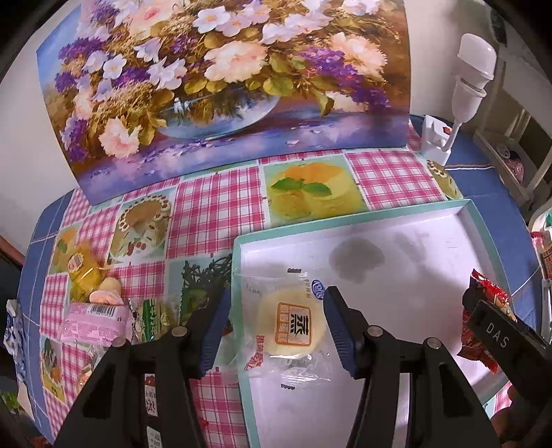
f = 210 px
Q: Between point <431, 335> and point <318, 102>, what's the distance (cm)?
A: 30.2
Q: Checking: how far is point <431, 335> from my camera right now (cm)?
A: 14.7
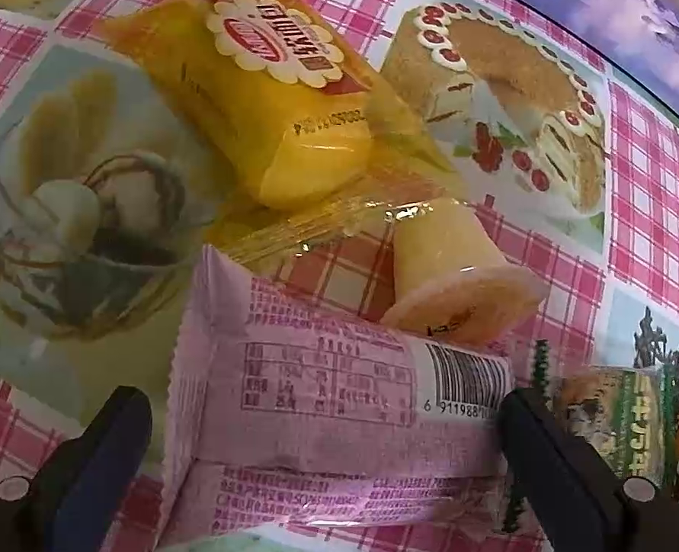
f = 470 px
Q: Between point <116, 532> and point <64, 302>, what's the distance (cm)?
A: 7.0
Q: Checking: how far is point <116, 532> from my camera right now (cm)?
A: 10.9
